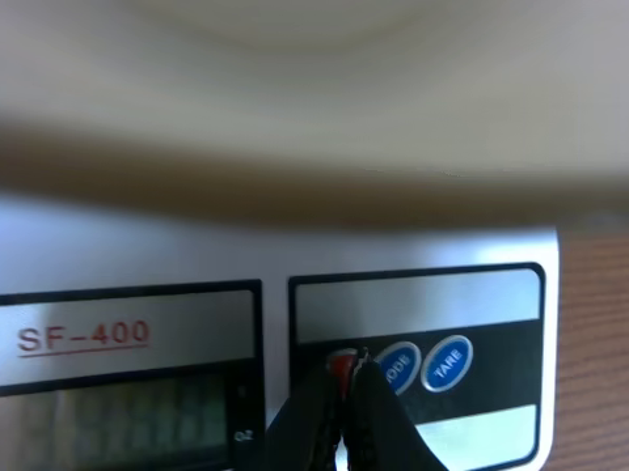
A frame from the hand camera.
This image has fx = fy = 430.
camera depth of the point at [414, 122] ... 0.12 metres.
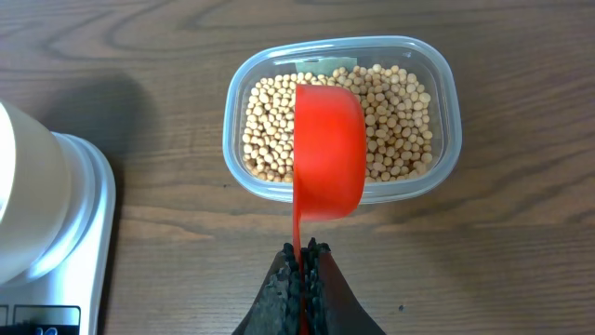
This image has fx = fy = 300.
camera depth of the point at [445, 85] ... 0.21 metres.
